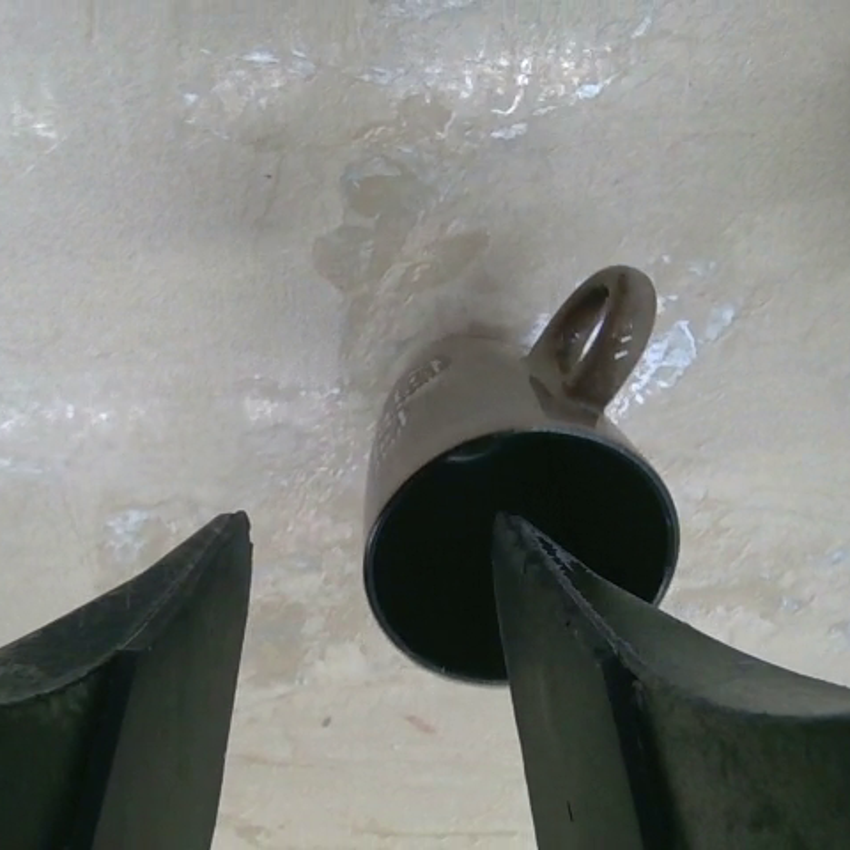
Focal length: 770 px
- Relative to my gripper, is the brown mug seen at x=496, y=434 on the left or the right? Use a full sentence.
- The lateral correction needed for the brown mug seen at x=496, y=434 is to the right.
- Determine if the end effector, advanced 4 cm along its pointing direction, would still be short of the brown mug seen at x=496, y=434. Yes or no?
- no
